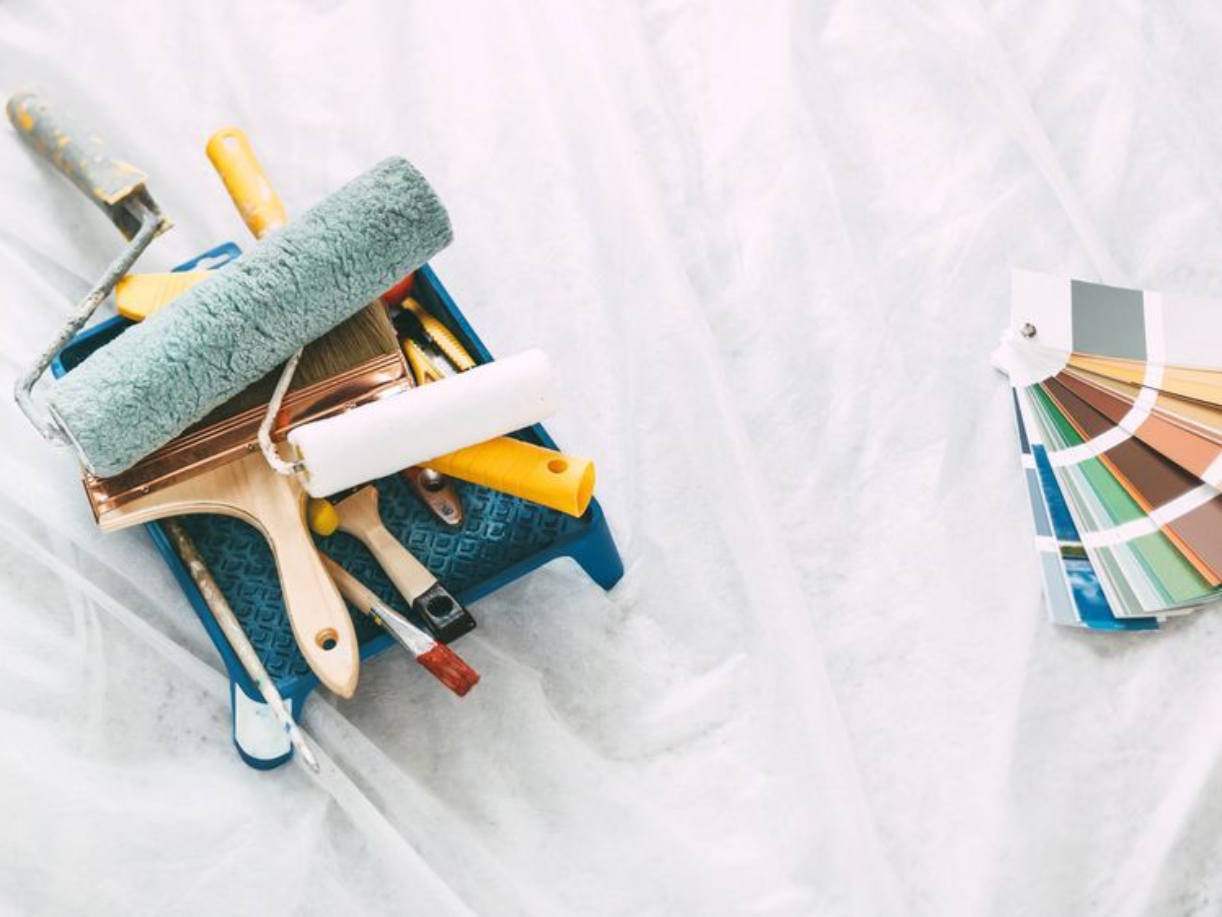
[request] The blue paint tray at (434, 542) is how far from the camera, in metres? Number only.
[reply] 1.30
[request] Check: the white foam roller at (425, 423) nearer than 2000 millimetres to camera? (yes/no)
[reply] yes
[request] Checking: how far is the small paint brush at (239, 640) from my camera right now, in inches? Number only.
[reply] 50
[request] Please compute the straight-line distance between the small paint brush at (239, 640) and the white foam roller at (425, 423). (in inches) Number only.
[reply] 7
